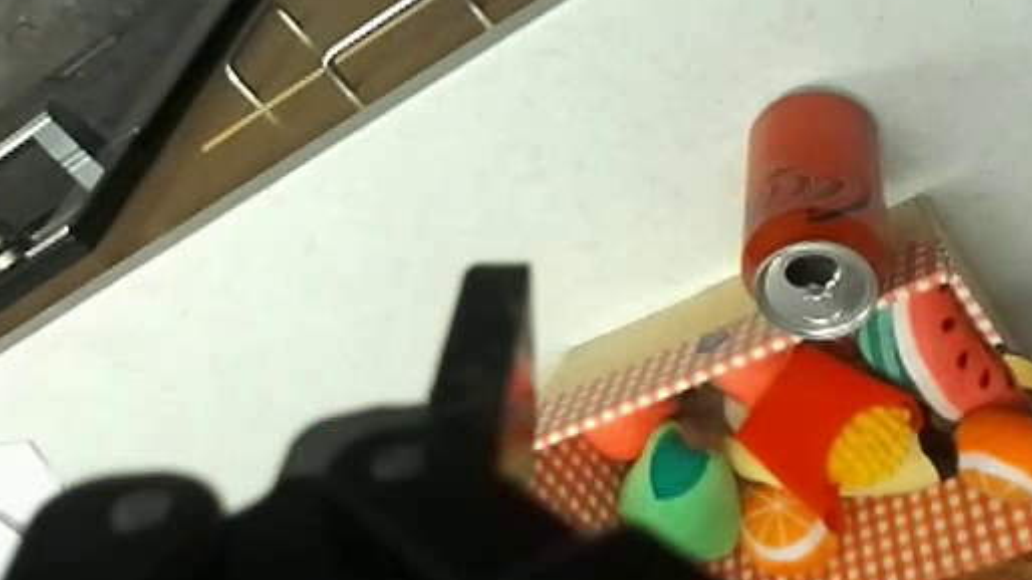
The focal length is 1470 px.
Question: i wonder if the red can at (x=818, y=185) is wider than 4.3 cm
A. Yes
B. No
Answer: A

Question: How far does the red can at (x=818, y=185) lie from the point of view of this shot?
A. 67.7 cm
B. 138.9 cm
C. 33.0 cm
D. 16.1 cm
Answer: A

